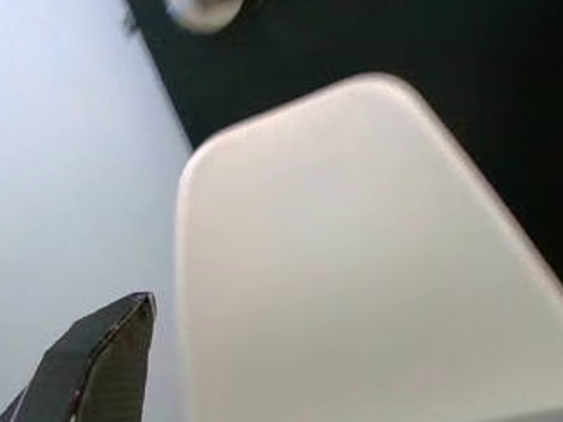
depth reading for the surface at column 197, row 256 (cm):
63.3
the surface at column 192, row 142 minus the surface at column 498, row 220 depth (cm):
12.6
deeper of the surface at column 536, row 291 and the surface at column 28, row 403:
surface at column 536, row 291
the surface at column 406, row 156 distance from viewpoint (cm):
57.3
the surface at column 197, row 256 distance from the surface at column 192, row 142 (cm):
11.4
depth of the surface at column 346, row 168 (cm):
58.5
